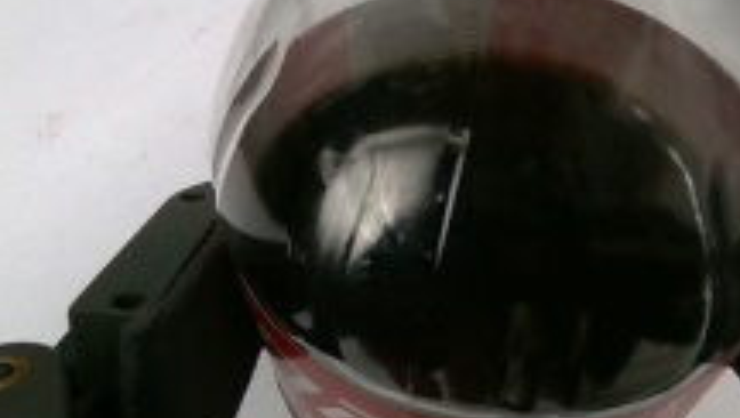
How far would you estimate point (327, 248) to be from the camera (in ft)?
0.244

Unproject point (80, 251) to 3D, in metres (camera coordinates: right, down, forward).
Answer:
(-0.081, 0.012, 0.219)

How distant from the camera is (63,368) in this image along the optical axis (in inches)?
2.94

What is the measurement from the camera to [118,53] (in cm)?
26.1

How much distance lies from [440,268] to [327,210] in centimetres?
1.3

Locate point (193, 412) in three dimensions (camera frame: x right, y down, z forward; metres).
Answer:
(-0.019, 0.022, 0.083)

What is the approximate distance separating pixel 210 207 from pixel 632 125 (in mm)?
54

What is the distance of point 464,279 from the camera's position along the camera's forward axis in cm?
7.0

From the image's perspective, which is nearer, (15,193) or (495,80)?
(495,80)

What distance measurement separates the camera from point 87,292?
80mm

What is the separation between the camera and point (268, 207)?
0.079 m

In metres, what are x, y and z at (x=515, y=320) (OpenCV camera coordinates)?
(0.014, 0.011, 0.069)

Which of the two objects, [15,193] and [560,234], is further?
[15,193]

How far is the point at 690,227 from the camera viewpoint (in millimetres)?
70

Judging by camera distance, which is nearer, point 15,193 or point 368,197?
point 368,197

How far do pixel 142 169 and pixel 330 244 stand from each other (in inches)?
6.81

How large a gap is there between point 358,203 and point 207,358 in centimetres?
2.8

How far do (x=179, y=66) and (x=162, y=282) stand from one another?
188mm

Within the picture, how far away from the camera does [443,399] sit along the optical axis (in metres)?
0.071

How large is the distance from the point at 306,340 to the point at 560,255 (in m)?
0.027

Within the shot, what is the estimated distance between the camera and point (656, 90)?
70 mm
